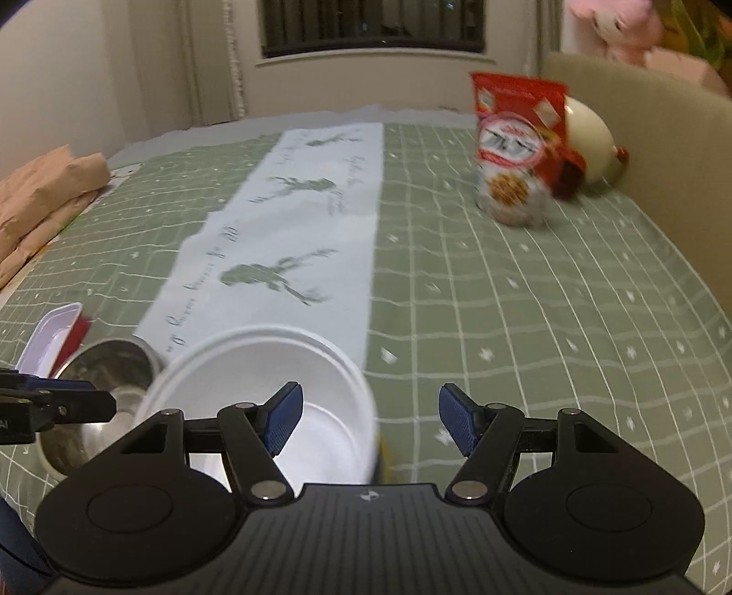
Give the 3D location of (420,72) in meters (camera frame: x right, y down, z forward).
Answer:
(0.309, -1.441, 1.703)

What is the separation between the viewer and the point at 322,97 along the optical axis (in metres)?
1.869

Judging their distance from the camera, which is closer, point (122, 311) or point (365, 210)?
point (122, 311)

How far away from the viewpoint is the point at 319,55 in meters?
1.686

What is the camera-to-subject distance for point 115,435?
0.262 meters

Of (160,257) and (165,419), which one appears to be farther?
(160,257)

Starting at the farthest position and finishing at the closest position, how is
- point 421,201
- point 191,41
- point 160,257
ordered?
point 191,41 → point 421,201 → point 160,257

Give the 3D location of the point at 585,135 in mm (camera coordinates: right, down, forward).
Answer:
(403, -323, 484)

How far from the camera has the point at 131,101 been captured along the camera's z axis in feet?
4.233

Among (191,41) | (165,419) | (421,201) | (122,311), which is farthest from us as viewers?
(191,41)

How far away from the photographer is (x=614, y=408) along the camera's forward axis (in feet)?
0.872

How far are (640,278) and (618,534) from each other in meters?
0.533

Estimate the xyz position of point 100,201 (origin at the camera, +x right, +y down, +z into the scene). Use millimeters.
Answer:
(-797, -320, 744)

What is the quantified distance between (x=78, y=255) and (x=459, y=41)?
2.142m

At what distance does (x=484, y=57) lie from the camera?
1.544 m

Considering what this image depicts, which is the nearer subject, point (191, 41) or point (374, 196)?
point (374, 196)

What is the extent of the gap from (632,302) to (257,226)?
57.4 centimetres

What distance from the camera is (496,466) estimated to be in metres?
0.062

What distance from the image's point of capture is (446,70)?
5.459 feet

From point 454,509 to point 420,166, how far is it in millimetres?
723

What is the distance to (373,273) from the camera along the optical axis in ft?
1.385

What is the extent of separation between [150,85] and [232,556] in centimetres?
231.9

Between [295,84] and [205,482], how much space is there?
91.90 inches
